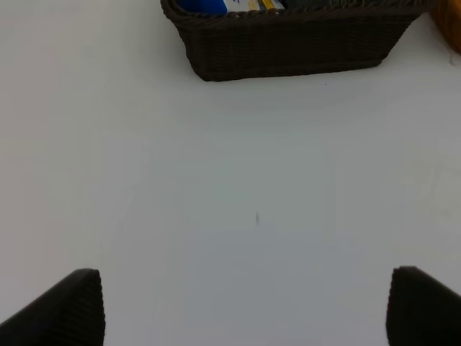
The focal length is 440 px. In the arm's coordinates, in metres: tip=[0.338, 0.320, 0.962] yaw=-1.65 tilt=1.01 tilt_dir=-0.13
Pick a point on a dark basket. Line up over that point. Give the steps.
Dark basket: pixel (288, 47)
Spot straight below the gripper: below the picture
Gap right in the picture ≈ 0.073 m
Gap up in the picture ≈ 0.345 m
Picture right, in the arm's axes = (cos(yaw), sin(yaw)) = (cos(-1.65), sin(-1.65)) = (-0.079, -0.997)
Picture up, in the arm's axes = (-sin(yaw), cos(yaw)) = (0.997, -0.079)
Move = gap right × picture right + gap up × picture up = 0.073 × (-0.079, -0.997) + 0.345 × (0.997, -0.079) = (0.338, -0.100) m
New position = tip + move = (0.338, 0.320) + (0.338, -0.100) = (0.676, 0.220) m
Length of the move = √(0.338² + (-0.100)²) = 0.352 m
Lined up already (within 0.02 m)? 0.352 ≥ 0.02, so no
